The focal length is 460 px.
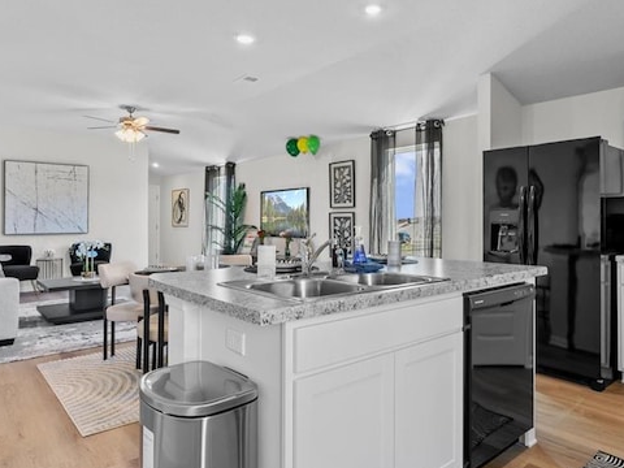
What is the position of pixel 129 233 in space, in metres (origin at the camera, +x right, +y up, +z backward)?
(-3.23, 0.02, -8.43)

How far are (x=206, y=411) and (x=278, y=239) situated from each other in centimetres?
679

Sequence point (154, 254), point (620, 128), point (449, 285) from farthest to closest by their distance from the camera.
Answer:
1. point (154, 254)
2. point (620, 128)
3. point (449, 285)

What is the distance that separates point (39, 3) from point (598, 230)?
4.27 meters

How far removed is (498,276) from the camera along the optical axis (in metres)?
2.20

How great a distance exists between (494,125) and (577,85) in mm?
866

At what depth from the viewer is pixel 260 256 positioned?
88.3 inches

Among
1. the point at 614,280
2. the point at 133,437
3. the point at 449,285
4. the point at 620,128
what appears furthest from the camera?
the point at 620,128

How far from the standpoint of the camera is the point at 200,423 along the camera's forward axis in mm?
1460

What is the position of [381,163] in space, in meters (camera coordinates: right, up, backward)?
(0.97, 0.98, -6.24)

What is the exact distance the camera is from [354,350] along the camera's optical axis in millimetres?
1612

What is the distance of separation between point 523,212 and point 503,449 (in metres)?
1.99

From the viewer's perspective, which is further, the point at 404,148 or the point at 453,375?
the point at 404,148

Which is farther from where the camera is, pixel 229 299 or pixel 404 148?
pixel 404 148

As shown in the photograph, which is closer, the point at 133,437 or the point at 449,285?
the point at 449,285

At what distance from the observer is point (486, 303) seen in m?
2.11

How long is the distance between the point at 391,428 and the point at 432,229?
4.09m

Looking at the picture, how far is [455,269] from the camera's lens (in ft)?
8.12

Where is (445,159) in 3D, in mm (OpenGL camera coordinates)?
(1688, 945, -5654)

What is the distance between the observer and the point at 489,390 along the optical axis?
2132mm

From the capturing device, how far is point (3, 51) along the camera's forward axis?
4.26 metres

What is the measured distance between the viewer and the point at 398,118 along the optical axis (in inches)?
229

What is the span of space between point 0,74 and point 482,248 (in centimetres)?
514
